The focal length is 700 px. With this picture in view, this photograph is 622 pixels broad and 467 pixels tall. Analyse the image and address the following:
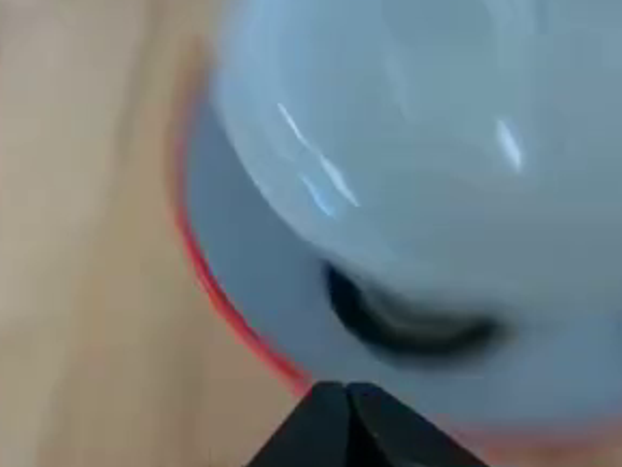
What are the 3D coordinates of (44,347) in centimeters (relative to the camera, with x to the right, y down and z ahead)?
(-10.9, 4.6, 27.6)

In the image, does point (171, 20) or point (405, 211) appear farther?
point (171, 20)

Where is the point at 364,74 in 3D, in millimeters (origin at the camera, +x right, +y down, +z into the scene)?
(9, -27, 122)

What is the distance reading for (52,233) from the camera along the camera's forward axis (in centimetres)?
31.0

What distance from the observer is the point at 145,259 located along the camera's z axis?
0.298m

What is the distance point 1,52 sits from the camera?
15.26 inches

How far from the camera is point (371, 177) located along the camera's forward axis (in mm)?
116

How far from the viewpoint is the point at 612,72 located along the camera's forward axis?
0.121m

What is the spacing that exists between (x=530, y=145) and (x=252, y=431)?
0.553ft

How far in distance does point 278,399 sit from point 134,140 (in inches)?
6.07

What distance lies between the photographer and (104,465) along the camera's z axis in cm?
24.5

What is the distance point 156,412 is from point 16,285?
3.58 inches

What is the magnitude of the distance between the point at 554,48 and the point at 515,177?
0.082 ft

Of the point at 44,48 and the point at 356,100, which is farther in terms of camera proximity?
the point at 44,48

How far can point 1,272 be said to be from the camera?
0.299 meters

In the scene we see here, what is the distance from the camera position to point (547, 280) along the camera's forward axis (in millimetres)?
111

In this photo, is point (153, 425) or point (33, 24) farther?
point (33, 24)
